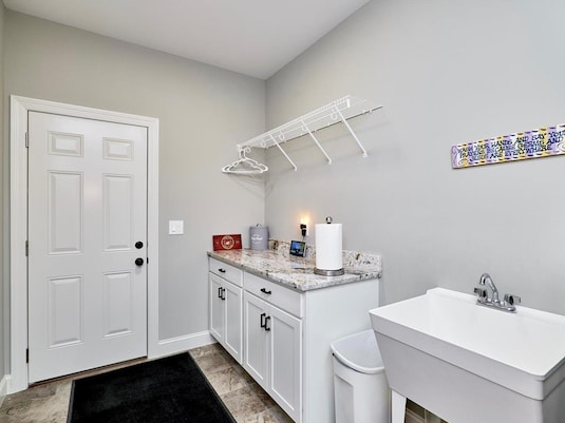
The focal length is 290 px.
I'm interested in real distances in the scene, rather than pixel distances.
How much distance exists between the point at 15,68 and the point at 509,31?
120 inches

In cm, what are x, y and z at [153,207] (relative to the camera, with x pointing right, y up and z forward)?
(-113, 4, 255)

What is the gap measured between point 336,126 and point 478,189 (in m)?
1.10

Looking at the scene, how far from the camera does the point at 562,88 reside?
1.17 meters

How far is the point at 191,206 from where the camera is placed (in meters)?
2.75

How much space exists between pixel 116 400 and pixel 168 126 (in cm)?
216

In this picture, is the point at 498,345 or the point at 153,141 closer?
the point at 498,345

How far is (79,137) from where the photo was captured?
2.29m

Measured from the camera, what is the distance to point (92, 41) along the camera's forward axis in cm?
235

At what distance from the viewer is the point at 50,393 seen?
2.06 meters

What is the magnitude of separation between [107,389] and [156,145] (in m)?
1.94

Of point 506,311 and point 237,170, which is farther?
point 237,170

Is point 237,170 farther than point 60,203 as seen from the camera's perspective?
Yes

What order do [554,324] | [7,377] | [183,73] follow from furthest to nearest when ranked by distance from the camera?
1. [183,73]
2. [7,377]
3. [554,324]

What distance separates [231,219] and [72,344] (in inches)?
64.1

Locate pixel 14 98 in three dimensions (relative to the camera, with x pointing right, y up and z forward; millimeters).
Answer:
(-1902, 801, 2056)

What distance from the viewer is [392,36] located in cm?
184

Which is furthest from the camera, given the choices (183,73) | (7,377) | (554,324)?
(183,73)

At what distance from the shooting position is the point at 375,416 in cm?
145

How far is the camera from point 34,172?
7.01 feet

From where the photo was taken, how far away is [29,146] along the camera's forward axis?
212 centimetres

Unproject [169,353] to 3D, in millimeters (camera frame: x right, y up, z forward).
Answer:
(-1010, -1272, 2604)

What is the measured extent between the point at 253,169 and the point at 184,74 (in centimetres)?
111
